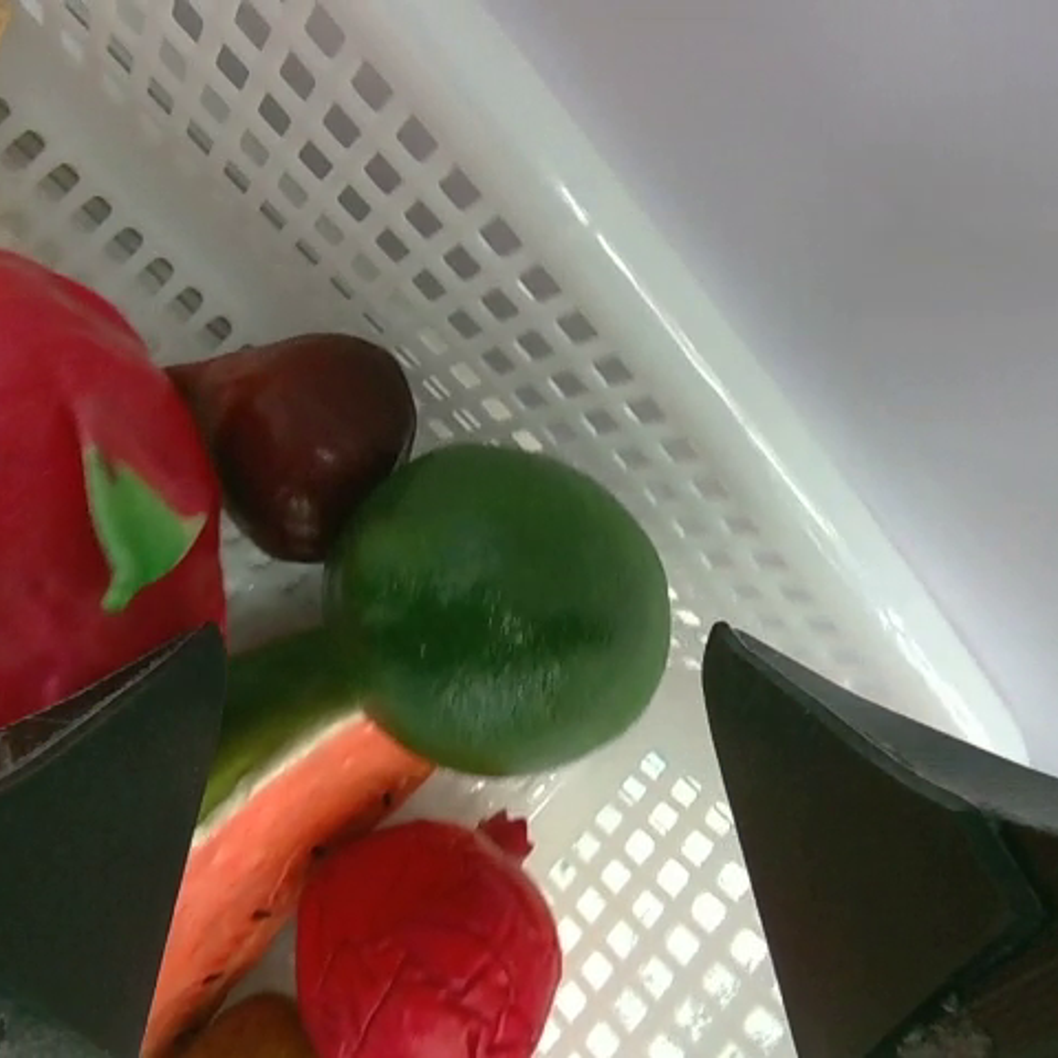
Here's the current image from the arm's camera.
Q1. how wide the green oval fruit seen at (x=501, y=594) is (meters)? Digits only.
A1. 0.061

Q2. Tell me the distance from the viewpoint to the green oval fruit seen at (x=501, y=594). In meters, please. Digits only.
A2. 0.149

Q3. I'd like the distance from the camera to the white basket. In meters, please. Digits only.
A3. 0.174

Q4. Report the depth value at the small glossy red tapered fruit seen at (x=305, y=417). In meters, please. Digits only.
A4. 0.171

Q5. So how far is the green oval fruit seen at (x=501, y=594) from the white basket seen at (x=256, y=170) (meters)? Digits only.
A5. 0.100

